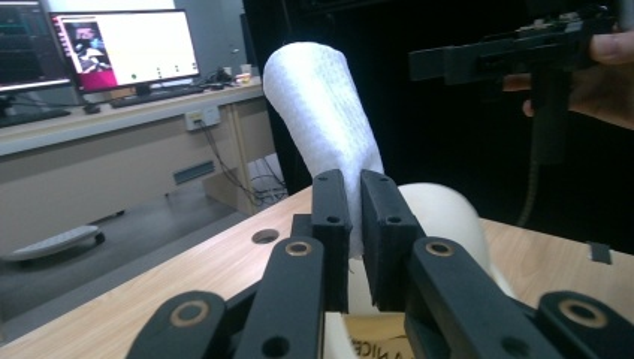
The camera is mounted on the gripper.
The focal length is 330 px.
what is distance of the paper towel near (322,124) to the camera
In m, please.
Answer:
0.100
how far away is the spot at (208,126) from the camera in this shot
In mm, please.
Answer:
1584
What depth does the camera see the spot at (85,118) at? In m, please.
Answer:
1.301
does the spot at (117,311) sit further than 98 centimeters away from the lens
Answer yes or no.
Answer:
no
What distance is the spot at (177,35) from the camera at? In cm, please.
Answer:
168.4
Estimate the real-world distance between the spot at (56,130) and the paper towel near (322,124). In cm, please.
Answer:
146.9
